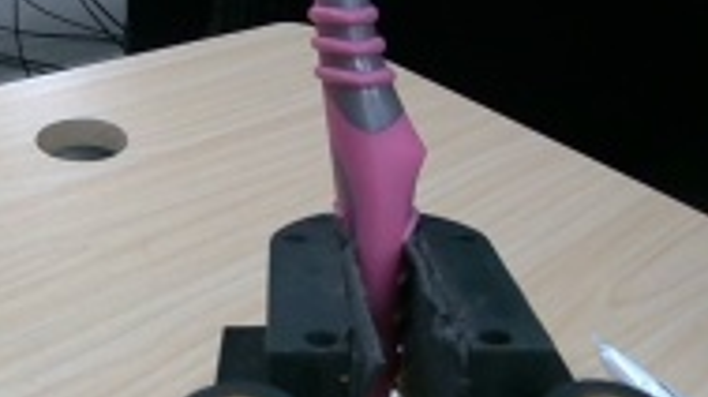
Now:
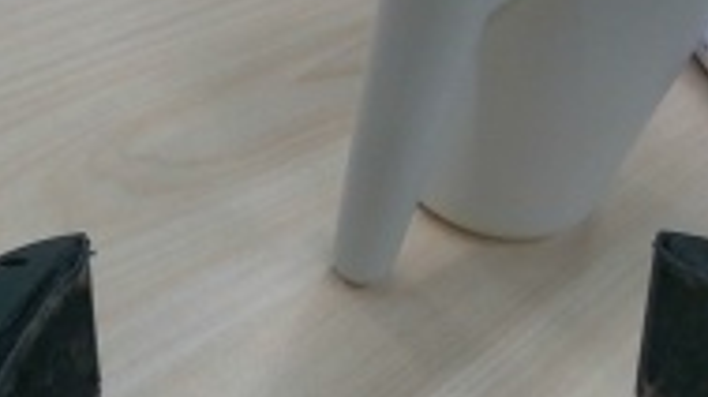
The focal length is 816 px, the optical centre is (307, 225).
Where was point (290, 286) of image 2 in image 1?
out of view
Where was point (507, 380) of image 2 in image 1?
out of view
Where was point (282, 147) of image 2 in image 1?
out of view
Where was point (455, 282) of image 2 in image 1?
out of view
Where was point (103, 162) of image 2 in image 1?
out of view
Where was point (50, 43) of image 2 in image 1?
out of view
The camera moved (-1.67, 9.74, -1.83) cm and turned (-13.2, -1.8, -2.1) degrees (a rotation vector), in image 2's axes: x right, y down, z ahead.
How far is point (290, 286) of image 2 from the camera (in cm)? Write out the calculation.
Match in image 1: out of view, so can't triangulate
Depth by eye ≈ 22.1 cm
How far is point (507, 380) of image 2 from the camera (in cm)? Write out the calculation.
Match in image 1: out of view, so can't triangulate
Depth by eye ≈ 21.1 cm
